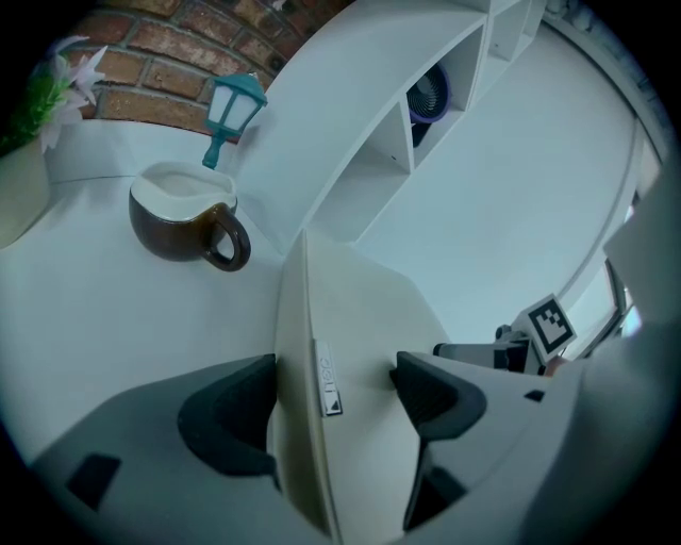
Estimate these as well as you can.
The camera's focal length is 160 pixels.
Query: which is nearer, point (x=443, y=175) or point (x=316, y=324)
Reply in plain English.
Result: Pretty sure it's point (x=316, y=324).
Query: which is nearer, point (x=391, y=385) or point (x=411, y=155)
Reply in plain English.
Result: Pretty sure it's point (x=391, y=385).
Query: which is nearer, point (x=206, y=350) or point (x=212, y=260)
Reply in plain English.
Result: Pretty sure it's point (x=206, y=350).
Query: What's the range from the camera to point (x=210, y=213)? Reply in plain English.
Result: It's 9.6 cm away.
Query: In the actual world, point (x=391, y=385) is how far from point (x=443, y=175)? Reply in plain English.
Result: That's roughly 65.0 cm.
